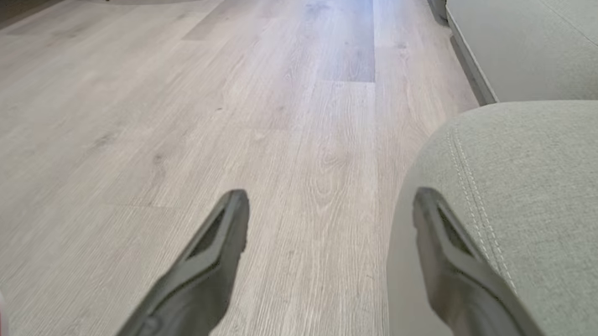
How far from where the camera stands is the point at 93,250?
758mm

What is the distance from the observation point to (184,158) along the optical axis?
38.03 inches

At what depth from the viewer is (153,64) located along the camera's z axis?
1.393 meters

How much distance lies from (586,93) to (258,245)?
0.565 metres

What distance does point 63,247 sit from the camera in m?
0.765

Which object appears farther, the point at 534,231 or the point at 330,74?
the point at 330,74

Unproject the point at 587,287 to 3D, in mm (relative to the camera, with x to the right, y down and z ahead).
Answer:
(164, 69, 234)

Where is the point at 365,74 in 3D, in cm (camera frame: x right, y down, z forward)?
(21.0, -29.1, 130.3)

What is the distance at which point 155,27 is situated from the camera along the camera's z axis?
171.8 centimetres

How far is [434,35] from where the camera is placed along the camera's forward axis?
1573 mm

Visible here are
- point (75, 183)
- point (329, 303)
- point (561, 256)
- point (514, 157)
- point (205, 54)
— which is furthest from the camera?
point (205, 54)

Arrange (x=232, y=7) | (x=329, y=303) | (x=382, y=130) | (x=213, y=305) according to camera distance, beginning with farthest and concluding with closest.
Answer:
(x=232, y=7) → (x=382, y=130) → (x=329, y=303) → (x=213, y=305)

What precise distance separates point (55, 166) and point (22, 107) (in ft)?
1.185

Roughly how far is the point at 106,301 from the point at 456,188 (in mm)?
564

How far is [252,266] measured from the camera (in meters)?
0.711

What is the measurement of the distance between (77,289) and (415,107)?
2.813 ft

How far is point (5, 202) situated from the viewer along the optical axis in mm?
873

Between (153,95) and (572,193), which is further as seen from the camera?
(153,95)

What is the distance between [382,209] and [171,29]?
4.151ft

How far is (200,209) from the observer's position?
829 millimetres

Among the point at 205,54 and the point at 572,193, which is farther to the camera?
the point at 205,54

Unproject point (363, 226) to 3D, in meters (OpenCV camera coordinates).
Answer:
(0.119, 0.108, 0.773)

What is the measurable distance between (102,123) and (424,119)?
826 millimetres
